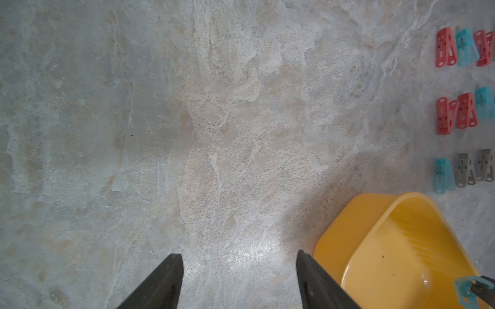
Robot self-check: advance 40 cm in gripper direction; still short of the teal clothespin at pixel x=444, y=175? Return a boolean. false
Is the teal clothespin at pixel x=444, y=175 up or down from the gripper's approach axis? down
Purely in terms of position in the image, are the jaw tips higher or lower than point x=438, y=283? higher
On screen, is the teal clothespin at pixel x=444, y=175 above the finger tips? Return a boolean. true
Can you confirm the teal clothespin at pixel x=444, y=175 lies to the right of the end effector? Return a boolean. true
